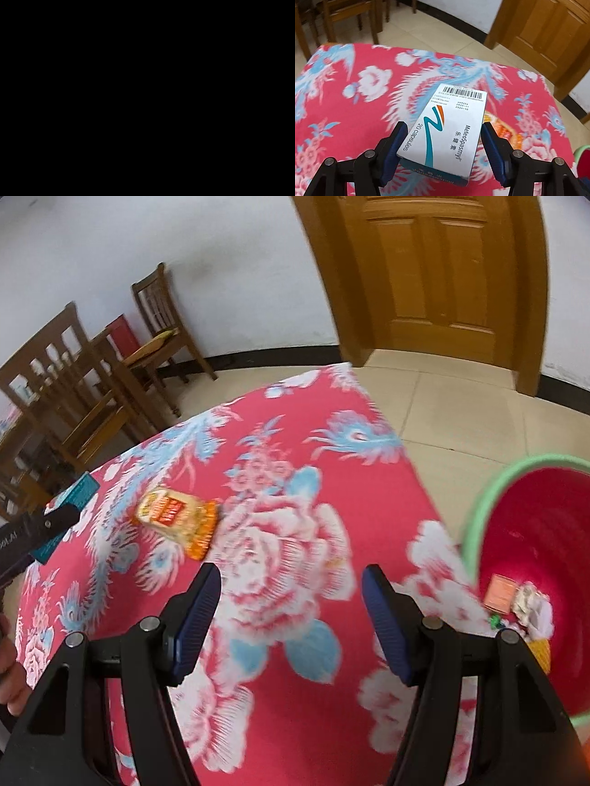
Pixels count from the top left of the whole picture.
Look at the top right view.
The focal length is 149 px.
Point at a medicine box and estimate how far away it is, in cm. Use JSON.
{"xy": [446, 133], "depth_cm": 10.2}
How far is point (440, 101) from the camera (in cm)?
12.9
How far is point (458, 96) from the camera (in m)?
0.134
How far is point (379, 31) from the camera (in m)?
1.248
